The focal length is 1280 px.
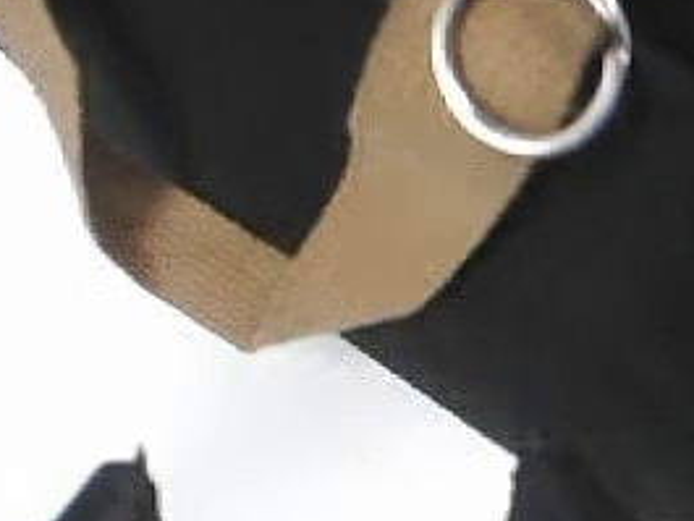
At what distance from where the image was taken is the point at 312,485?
334 millimetres

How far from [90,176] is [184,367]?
0.086 m

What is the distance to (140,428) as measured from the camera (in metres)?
0.354

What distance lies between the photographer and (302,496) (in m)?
0.334

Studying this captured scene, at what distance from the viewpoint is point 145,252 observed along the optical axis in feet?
0.971

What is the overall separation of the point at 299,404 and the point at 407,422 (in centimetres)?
3.0

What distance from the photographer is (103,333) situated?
1.190 ft

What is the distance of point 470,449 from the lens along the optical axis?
0.321 meters

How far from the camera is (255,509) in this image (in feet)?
1.110

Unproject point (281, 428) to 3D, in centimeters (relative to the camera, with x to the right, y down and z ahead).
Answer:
(-1.7, 4.5, 33.9)

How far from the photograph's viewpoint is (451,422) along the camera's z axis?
1.062 ft

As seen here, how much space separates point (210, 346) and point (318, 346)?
1.25 inches

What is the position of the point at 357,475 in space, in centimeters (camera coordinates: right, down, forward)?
(0.3, 5.6, 33.0)

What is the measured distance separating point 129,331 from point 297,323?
0.314 feet

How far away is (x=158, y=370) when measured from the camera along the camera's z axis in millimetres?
355

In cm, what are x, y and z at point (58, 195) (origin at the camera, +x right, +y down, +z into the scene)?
(-8.4, -1.9, 37.5)
